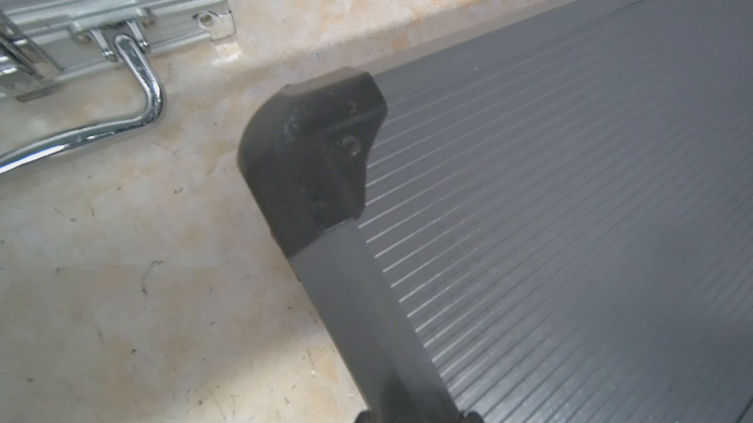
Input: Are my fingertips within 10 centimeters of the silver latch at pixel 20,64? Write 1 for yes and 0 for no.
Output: 0
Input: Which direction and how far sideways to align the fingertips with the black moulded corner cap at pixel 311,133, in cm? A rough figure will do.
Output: Roughly 3 centimeters to the left.
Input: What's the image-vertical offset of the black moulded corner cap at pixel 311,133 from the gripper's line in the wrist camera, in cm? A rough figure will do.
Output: Looks like 7 centimeters up.
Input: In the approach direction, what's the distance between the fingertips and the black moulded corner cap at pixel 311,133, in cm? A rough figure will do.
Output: Around 4 centimeters to go.
